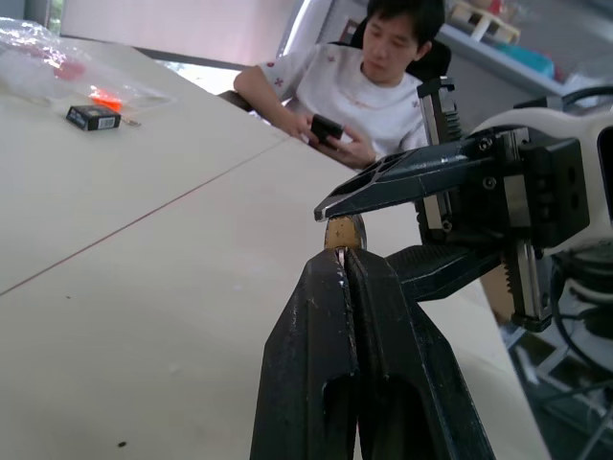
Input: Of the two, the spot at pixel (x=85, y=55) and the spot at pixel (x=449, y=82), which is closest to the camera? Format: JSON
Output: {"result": "spot at pixel (x=449, y=82)"}
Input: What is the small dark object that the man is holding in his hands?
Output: It looks like a mobile phone.
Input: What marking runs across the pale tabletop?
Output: A thin reddish line runs diagonally across it.
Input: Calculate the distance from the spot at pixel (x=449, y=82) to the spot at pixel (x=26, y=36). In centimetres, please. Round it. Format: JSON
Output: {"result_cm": 60}
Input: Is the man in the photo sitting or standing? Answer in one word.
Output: Sitting
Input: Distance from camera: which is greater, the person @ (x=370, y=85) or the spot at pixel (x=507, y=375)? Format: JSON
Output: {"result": "person @ (x=370, y=85)"}
